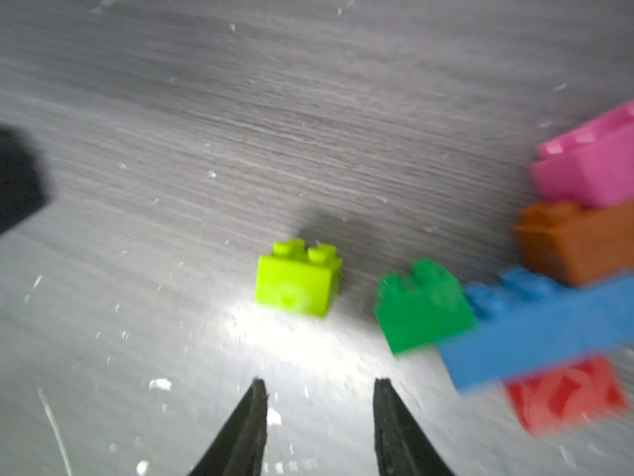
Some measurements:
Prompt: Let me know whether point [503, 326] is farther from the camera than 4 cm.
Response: yes

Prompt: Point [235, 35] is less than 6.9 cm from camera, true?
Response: no

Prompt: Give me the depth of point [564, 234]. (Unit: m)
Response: roughly 0.081 m

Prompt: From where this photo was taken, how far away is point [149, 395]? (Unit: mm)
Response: roughly 174 mm

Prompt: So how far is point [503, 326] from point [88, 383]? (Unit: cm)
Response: roughly 25.1 cm

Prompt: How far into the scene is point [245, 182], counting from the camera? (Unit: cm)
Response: roughly 14.4 cm

